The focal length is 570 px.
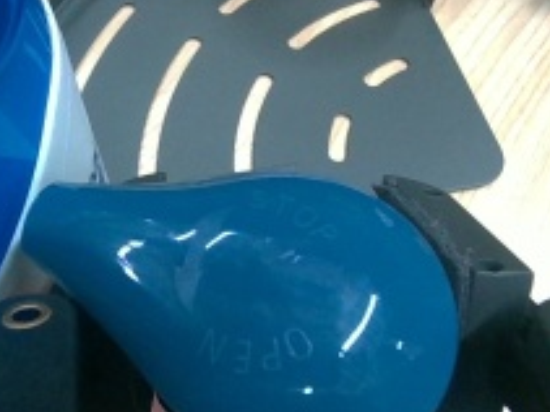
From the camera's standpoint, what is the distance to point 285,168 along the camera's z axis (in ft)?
0.788

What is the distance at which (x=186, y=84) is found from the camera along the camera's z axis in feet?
0.845

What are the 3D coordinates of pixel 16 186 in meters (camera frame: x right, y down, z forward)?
(-0.029, -0.002, 0.061)

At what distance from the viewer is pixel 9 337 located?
6.5 cm

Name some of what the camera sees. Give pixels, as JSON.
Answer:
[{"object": "teal flip cap", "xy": [256, 322]}]

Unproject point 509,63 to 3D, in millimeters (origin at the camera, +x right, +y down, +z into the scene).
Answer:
(111, -68, 281)

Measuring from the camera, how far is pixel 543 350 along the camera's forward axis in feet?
0.233

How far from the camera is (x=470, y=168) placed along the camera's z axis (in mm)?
248

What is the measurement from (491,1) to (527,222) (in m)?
0.128

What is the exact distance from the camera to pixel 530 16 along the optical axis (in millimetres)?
298

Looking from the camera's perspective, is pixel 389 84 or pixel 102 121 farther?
pixel 389 84

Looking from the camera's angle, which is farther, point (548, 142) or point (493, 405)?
point (548, 142)

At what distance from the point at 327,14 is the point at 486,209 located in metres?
0.123

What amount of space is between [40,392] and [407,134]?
0.219 metres

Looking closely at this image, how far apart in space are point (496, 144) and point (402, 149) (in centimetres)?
4.2

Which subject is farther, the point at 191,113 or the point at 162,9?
the point at 162,9

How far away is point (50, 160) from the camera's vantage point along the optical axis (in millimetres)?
66

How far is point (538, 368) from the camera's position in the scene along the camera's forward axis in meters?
0.072
